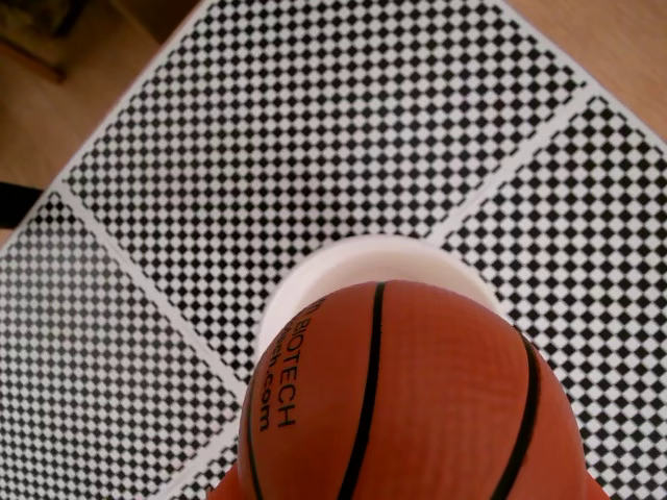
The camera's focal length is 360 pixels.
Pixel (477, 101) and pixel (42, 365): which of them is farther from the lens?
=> pixel (42, 365)
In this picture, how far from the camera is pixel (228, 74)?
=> 0.221 m
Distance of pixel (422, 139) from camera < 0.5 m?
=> yes
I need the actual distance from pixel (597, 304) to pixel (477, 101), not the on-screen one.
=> 0.126 m
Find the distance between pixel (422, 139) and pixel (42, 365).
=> 0.297 m
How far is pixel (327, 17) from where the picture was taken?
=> 0.210 m
